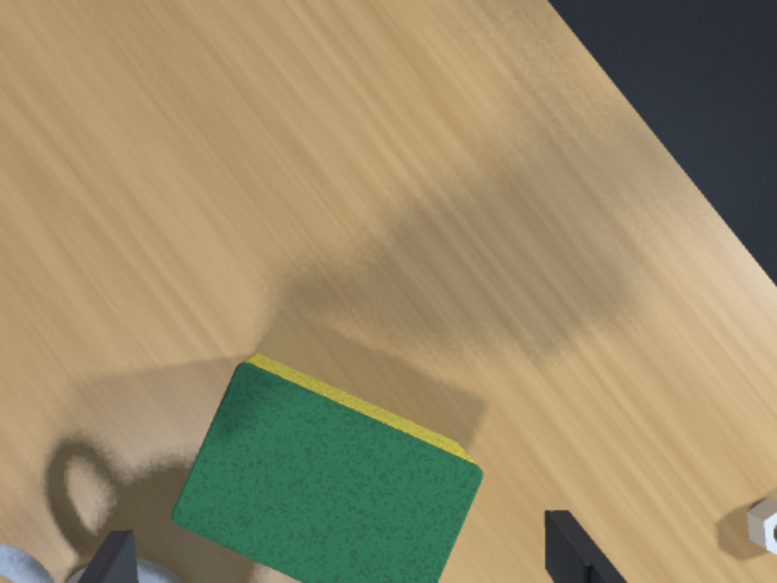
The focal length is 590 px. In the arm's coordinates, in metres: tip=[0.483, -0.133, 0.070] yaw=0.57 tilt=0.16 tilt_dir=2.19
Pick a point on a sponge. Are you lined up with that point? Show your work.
Sponge: pixel (325, 482)
Going straight down, the gripper lands at: (337, 482)
Gap right in the image ≈ -0.004 m
Gap up in the image ≈ 0.000 m
Image right, in the arm's axes = (cos(yaw), sin(yaw)) = (cos(0.57), sin(0.57)) = (0.842, 0.540)
Image up, in the arm's axes = (-sin(yaw), cos(yaw)) = (-0.540, 0.842)
Move = gap right * image right + gap up * image up = -0.004 * (0.842, 0.540) + 0.000 * (-0.540, 0.842) = (-0.003, -0.002) m
New position = tip + move = (0.483, -0.133) + (-0.003, -0.002) = (0.480, -0.135) m
Distance to move = sqrt((-0.003)^2 + (-0.002)^2) = 0.004 m
Lined up (within 0.02 m)? 0.004 < 0.02, so yes
